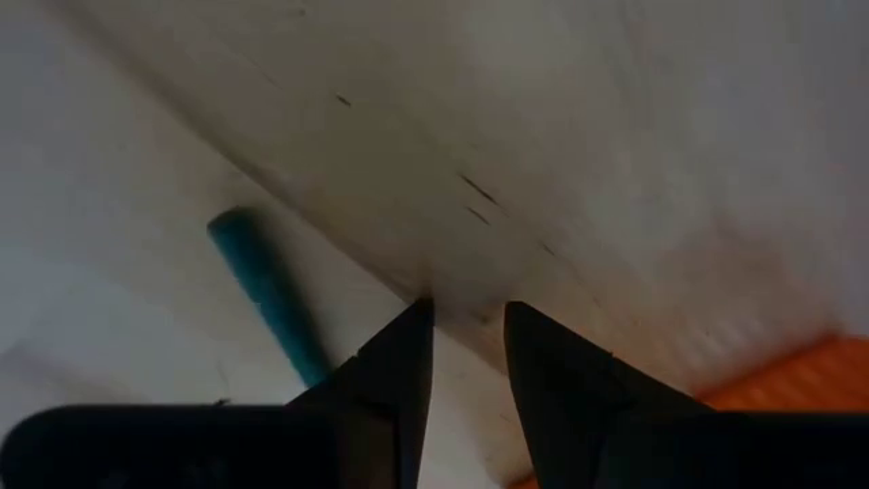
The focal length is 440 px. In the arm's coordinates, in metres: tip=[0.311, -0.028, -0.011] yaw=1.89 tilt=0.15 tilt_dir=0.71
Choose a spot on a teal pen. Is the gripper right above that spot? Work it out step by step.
Teal pen: pixel (258, 277)
Spot straight below the gripper: (475, 315)
Error right in the picture ≈ -0.050 m
Error up in the picture ≈ 0.017 m
Picture right, in the arm's axes = (cos(yaw), sin(yaw)) = (cos(1.89), sin(1.89)) = (-0.314, 0.949)
Picture up, in the arm's axes = (-sin(yaw), cos(yaw)) = (-0.949, -0.314)
Move = error right × picture right + error up × picture up = -0.050 × (-0.314, 0.949) + 0.017 × (-0.949, -0.314) = (0.000, -0.053) m
New position = tip + move = (0.311, -0.028) + (0.000, -0.053) = (0.311, -0.081) m
Distance to move = √(0.000² + (-0.053)²) = 0.053 m
Lined up (within 0.02 m)? 0.053 ≥ 0.02, so no
